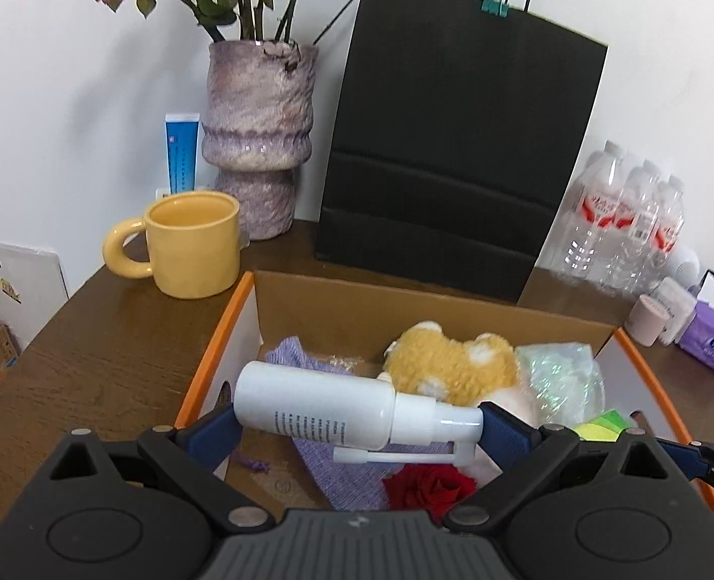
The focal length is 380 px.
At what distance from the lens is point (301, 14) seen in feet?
1.27

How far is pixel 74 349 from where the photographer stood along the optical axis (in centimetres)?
25.9

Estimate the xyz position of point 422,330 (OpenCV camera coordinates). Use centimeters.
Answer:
(4.6, 2.8, 26.2)

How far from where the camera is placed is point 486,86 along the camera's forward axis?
316 millimetres

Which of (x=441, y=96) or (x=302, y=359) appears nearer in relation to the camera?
(x=302, y=359)

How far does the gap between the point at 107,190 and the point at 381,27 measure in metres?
0.53

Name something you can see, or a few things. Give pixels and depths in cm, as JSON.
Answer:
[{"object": "black paper bag", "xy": [459, 146], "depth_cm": 35.3}, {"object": "yellow mug", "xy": [191, 242], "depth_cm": 31.1}, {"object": "wooden desk", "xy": [95, 348], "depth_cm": 26.6}, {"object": "tan plush toy", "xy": [452, 361], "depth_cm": 24.7}, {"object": "purple cloth", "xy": [343, 475], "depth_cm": 20.1}, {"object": "white spray bottle", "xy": [333, 404], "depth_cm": 12.9}]

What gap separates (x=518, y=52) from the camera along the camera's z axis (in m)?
0.29

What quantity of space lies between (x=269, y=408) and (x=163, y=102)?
53.2 cm

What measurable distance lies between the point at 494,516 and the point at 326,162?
0.50 metres

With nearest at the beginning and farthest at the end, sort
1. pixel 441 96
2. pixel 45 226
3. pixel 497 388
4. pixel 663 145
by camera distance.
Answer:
1. pixel 497 388
2. pixel 441 96
3. pixel 663 145
4. pixel 45 226

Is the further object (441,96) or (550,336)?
(441,96)

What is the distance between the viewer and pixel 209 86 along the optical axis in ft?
1.16

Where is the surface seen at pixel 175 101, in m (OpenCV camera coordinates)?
(-0.266, -0.281, 0.462)

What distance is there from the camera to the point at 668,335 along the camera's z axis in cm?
41.5

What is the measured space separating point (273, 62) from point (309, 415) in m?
0.35

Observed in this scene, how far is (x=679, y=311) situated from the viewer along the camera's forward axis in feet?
1.30

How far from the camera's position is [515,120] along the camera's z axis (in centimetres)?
32.8
